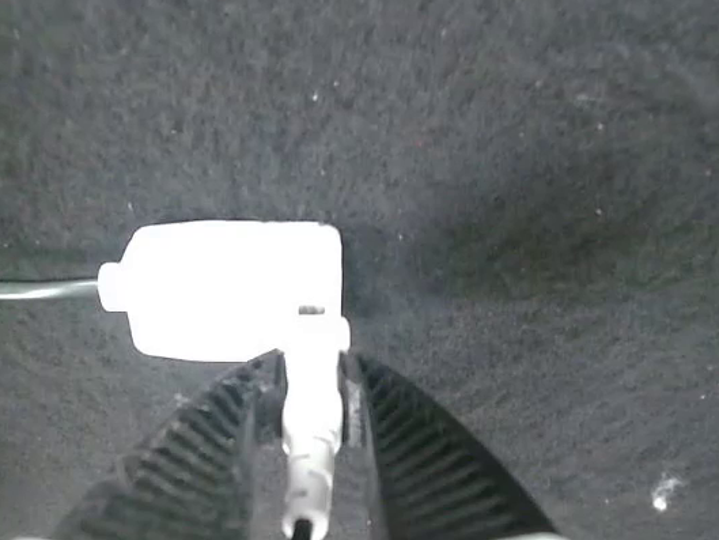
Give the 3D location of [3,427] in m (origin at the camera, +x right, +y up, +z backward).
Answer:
(-0.115, -0.051, -0.197)

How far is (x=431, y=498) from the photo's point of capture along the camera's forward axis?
0.09m

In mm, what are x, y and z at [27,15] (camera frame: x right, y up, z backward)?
(-64, 49, -119)

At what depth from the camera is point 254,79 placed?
0.12 m

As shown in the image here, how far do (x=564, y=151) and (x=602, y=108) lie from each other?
0.01 m

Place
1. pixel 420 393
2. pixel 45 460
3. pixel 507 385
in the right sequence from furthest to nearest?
pixel 45 460 > pixel 507 385 > pixel 420 393

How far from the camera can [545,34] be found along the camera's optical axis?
115mm

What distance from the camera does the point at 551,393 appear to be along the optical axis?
0.553ft

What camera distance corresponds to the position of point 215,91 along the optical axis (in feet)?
0.41

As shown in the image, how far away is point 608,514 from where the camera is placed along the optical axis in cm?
19.8

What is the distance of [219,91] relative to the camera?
0.12 metres

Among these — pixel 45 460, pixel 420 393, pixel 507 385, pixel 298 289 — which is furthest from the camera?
pixel 45 460

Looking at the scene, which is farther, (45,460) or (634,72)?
(45,460)

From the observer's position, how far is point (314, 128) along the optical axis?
0.422 ft

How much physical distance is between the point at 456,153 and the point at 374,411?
5.6 centimetres

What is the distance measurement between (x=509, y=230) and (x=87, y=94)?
0.10 meters

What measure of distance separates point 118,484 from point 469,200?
8.9cm

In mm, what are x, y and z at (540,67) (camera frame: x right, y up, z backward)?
(34, 38, -118)

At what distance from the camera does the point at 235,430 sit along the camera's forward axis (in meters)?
0.10

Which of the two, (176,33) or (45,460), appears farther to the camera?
(45,460)

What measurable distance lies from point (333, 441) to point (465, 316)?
0.05 meters

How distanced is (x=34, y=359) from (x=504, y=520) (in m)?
0.15
